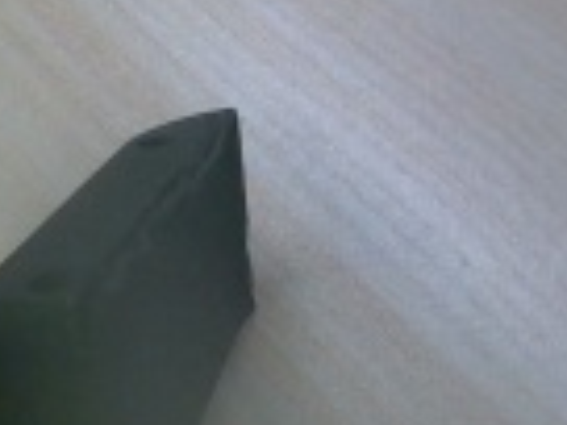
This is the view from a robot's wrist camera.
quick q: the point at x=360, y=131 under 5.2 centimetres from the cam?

nope

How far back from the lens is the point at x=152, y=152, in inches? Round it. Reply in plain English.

The range from the camera to the point at x=152, y=152 is 3 inches.

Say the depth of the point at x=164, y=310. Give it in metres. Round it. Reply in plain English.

The point at x=164, y=310 lies at roughly 0.08 metres from the camera.

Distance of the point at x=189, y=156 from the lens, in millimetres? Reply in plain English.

Looking through the camera, the point at x=189, y=156 is about 84 millimetres away.

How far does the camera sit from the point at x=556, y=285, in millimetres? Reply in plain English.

The depth of the point at x=556, y=285 is 103 millimetres.

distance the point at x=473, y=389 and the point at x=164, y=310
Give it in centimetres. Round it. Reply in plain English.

The real-world distance between the point at x=473, y=389 and the point at x=164, y=310 is approximately 4 centimetres.

